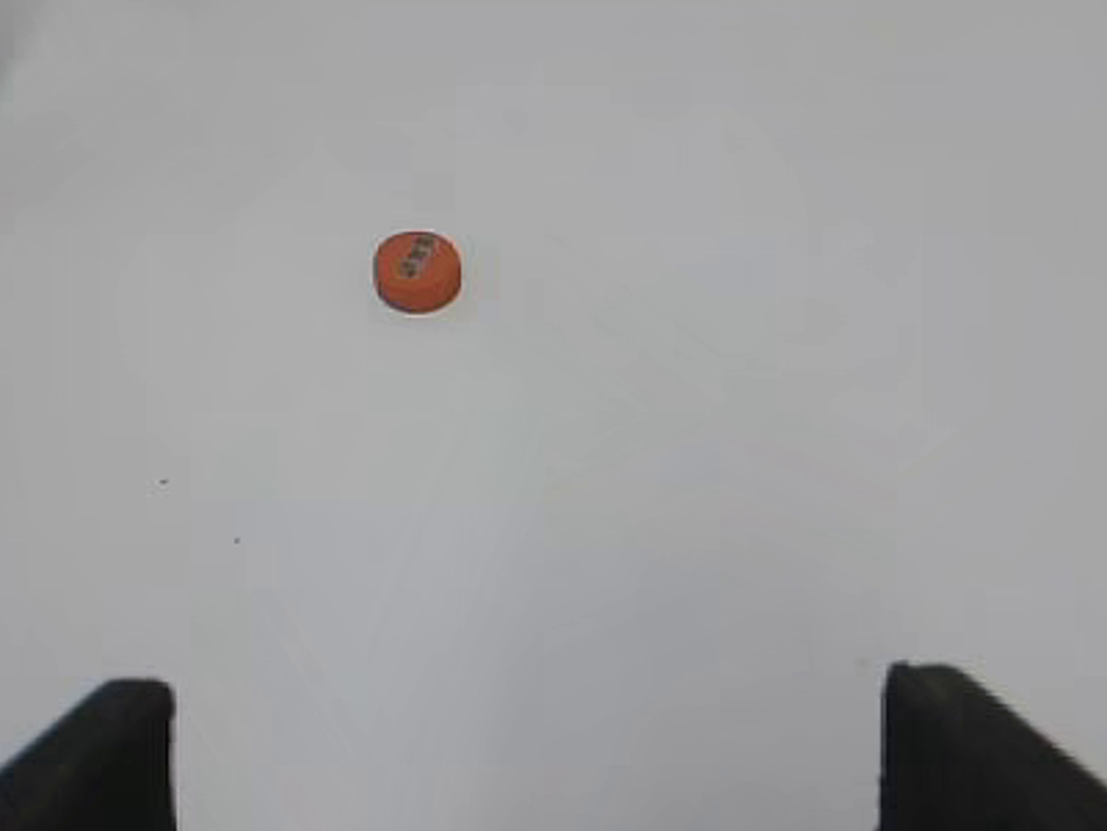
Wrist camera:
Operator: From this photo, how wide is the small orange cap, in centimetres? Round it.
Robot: I'd estimate 3 cm.
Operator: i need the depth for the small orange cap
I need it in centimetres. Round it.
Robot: Looks like 45 cm.
